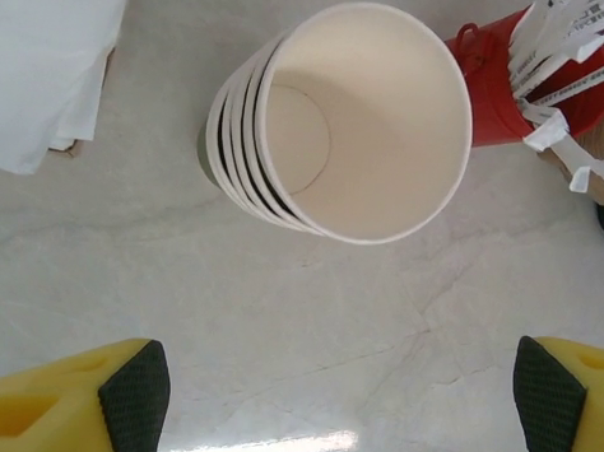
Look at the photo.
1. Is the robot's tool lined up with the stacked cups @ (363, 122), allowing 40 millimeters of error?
yes
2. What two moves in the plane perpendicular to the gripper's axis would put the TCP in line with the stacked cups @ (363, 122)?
right: 15 millimeters, down: 25 millimeters
